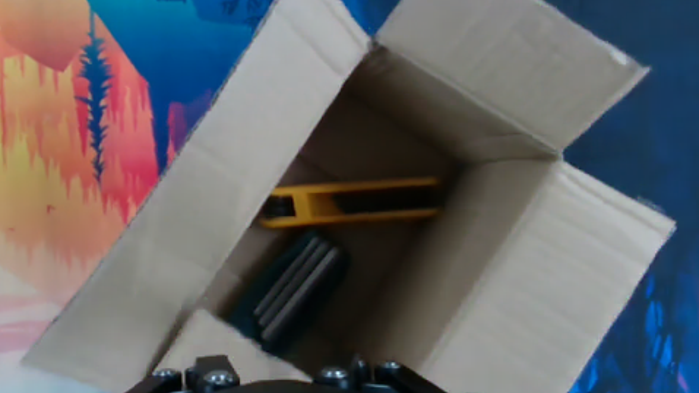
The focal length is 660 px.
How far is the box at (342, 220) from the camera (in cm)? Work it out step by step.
Real size ≈ 19.9 cm
Endpoints: (198, 125), (577, 374)
Apparent size = √((577 − 198)² + (374 − 125)²) = 453 px
Distance = focal length × real size ÷ apparent size = 660 × 19.9 ÷ 453 = 29.0 cm
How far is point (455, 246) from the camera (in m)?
0.37
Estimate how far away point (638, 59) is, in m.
0.47
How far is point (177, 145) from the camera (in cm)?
43.9
